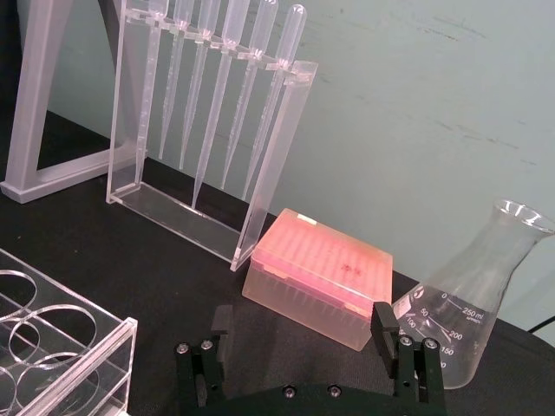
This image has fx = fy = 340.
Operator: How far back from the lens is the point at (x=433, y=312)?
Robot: That's 10.6 in.
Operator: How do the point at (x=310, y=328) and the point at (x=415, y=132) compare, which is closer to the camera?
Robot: Pretty sure it's the point at (x=310, y=328).
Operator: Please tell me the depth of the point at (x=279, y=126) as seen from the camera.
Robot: The point at (x=279, y=126) sits about 10.6 in away.
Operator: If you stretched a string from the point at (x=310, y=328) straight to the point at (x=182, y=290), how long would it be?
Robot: Looks like 4.5 in.
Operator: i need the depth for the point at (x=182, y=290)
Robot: It's roughly 11.2 in from the lens.
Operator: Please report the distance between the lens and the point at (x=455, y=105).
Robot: The depth is 22.8 in.
